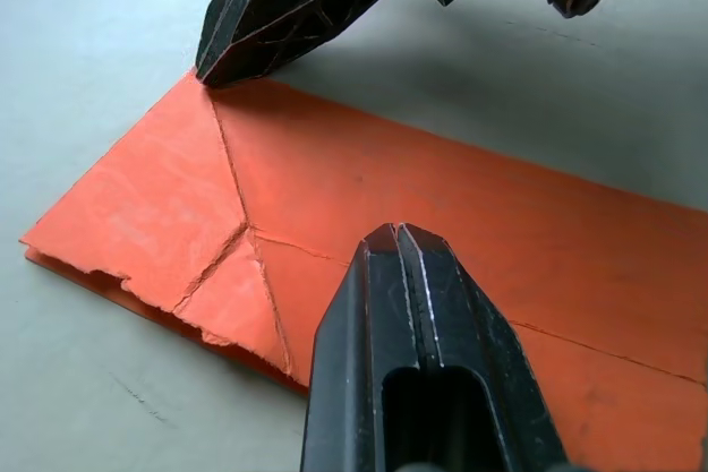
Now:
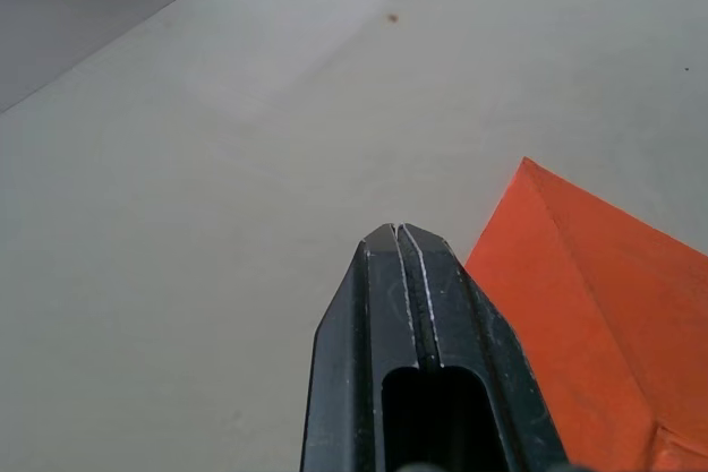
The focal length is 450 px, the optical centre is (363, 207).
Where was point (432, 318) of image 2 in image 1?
on the gripper
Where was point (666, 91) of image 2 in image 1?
out of view
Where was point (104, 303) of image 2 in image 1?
out of view
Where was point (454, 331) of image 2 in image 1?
on the gripper
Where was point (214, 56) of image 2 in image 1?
out of view
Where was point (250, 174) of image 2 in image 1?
out of view
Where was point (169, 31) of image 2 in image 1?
out of view
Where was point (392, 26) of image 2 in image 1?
out of view
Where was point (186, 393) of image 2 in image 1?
out of view
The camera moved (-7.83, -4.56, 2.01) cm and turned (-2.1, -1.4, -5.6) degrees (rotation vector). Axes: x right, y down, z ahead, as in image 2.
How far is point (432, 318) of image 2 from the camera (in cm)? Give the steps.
Same point in image 1: it moves with the camera, so can't triangulate
Depth by eye ≈ 6.4 cm
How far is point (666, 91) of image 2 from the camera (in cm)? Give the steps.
Same point in image 1: out of view, so can't triangulate
Depth by eye ≈ 13.8 cm
